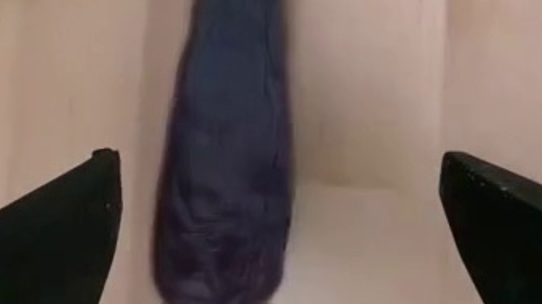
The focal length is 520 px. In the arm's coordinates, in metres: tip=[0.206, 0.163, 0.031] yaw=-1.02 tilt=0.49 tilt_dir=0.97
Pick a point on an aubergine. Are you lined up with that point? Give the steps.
Aubergine: pixel (231, 111)
Where the gripper would land: (299, 164)
Gap right in the picture ≈ -0.017 m
Gap up in the picture ≈ 0.013 m
Picture right, in the arm's axes = (cos(yaw), sin(yaw)) = (cos(-1.02), sin(-1.02)) = (0.523, -0.852)
Picture up, in the arm's axes = (-sin(yaw), cos(yaw)) = (0.852, 0.523)
Move = gap right × picture right + gap up × picture up = -0.017 × (0.523, -0.852) + 0.013 × (0.852, 0.523) = (0.002, 0.021) m
New position = tip + move = (0.206, 0.163) + (0.002, 0.021) = (0.208, 0.184) m
Length of the move = √(0.002² + 0.021²) = 0.021 m
Lined up (within 0.02 m)? 0.021 ≥ 0.02, so no
